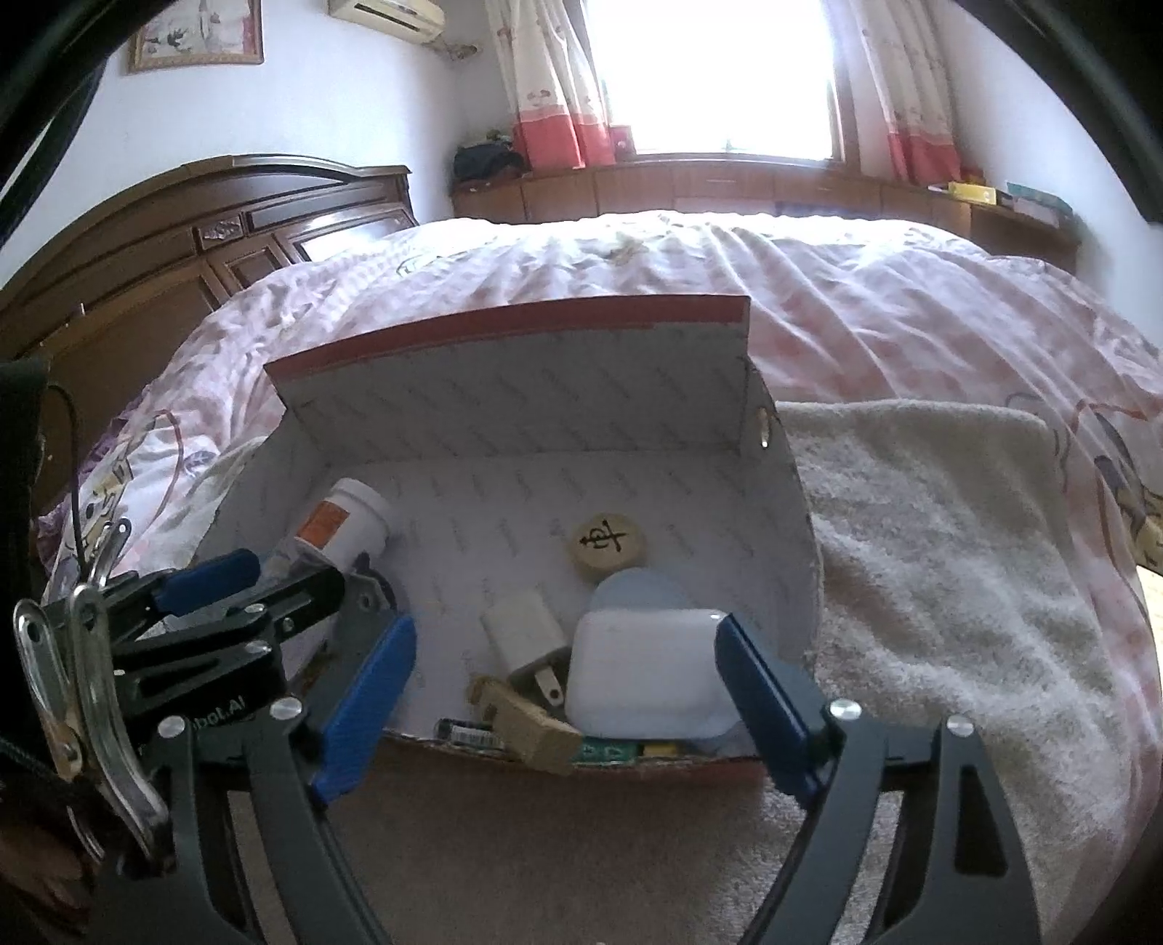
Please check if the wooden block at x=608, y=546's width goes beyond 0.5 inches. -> Yes.
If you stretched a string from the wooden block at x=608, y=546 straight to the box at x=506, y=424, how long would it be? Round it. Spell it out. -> Four inches.
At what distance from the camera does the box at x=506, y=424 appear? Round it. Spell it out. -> Nine inches.
